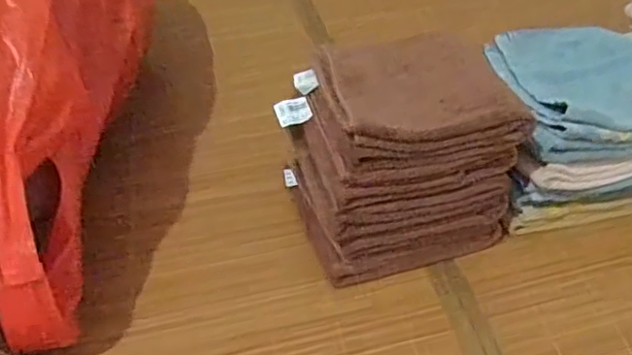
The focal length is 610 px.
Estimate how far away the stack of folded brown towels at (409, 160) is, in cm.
50.5
